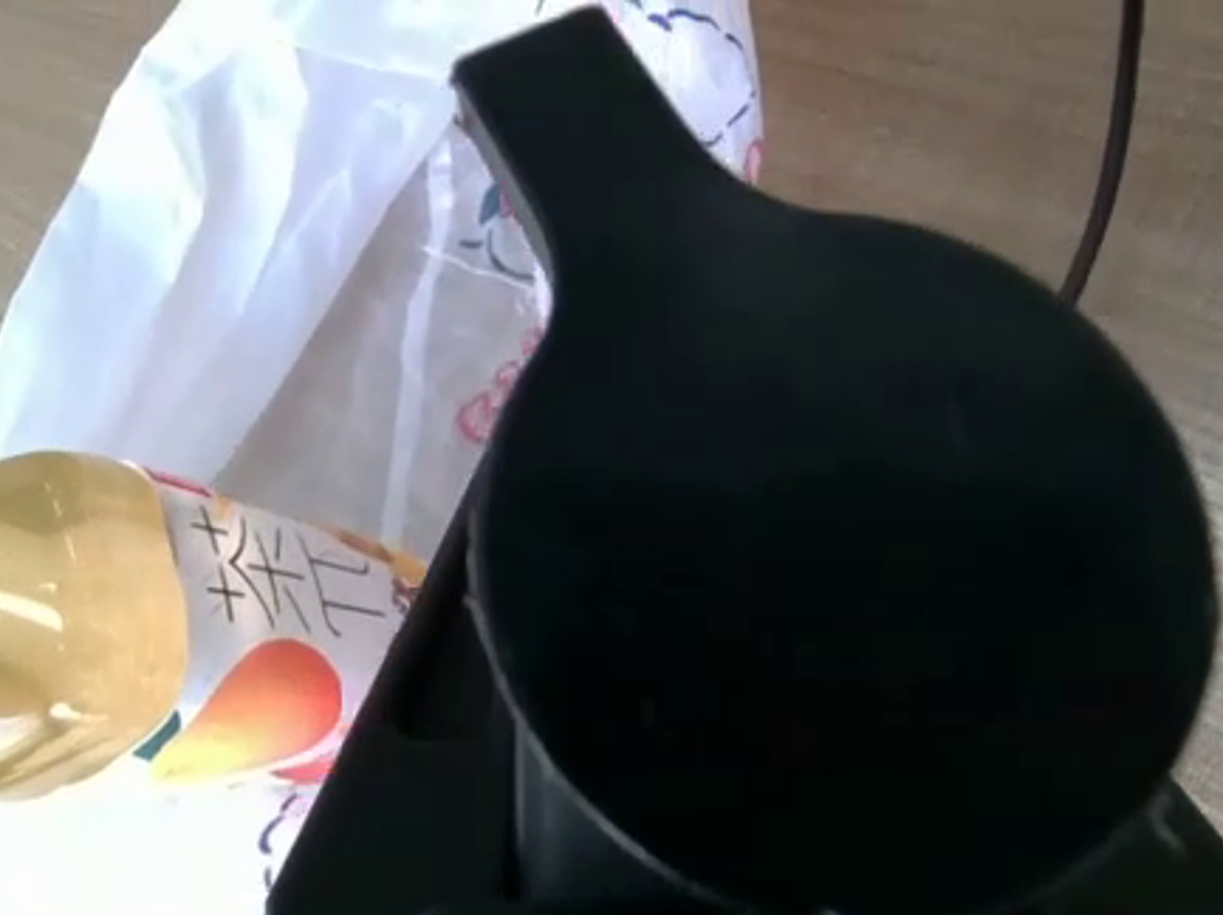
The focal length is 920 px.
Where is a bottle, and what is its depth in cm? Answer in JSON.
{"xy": [77, 622], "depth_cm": 17.2}
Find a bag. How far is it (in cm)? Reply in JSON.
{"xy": [269, 334], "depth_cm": 33.7}
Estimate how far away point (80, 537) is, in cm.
17.7
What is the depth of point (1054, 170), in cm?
26.2
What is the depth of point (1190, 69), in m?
0.26
